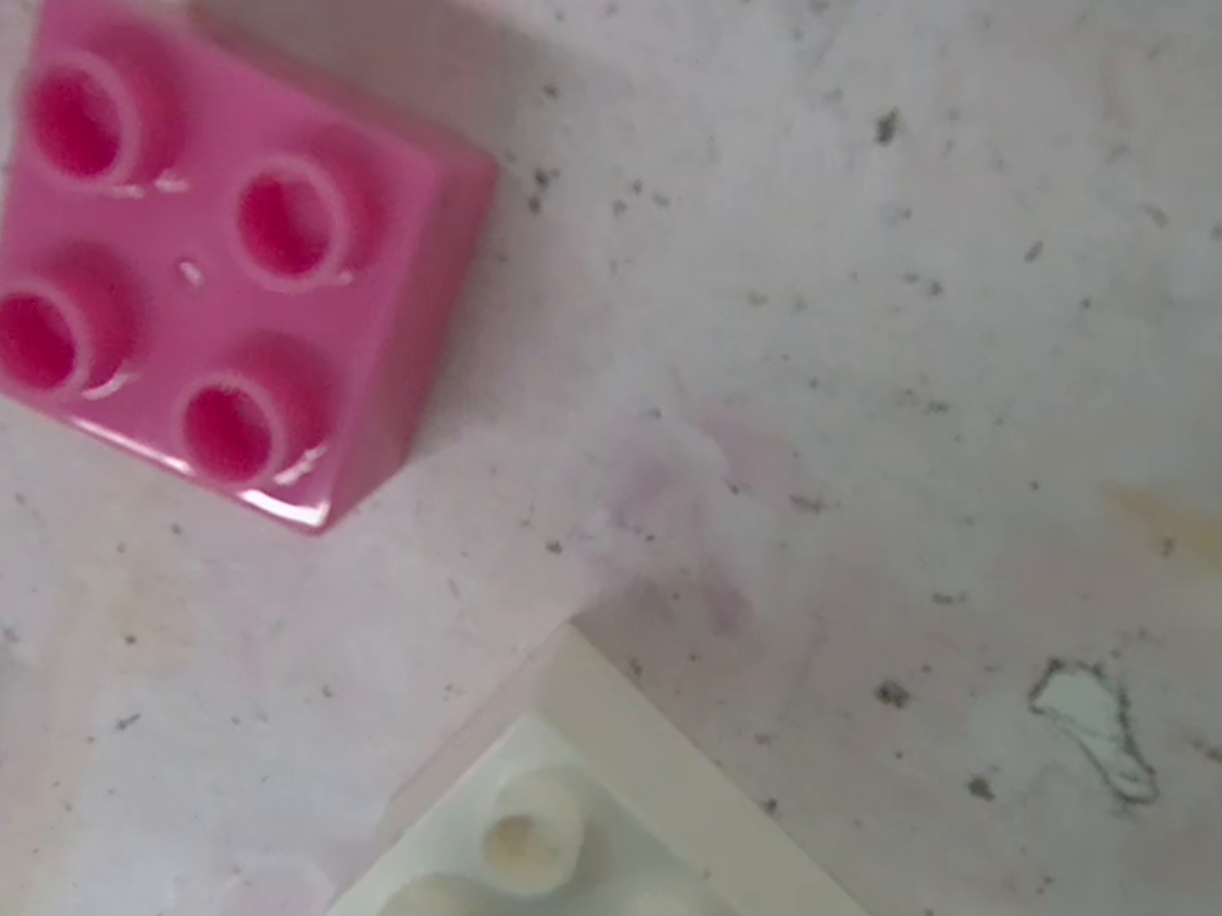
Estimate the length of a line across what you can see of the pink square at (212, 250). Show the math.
Physical size: about 3.2 cm
Endpoints: (125, 450), (293, 67)
Size in the image = sqrt((293 - 125)^2 + (450 - 67)^2) = 418 px
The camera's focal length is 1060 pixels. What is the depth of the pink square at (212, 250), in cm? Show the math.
Distance = focal length * physical size / size in the image = 1060 * 3.2 / 418 = 8.1 cm
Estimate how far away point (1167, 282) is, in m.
0.097
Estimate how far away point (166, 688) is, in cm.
11.8
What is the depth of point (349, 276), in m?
0.081
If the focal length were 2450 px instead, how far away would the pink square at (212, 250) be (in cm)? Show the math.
Distance = focal length * physical size / size in the image = 2450 * 3.2 / 418 = 18.8 cm
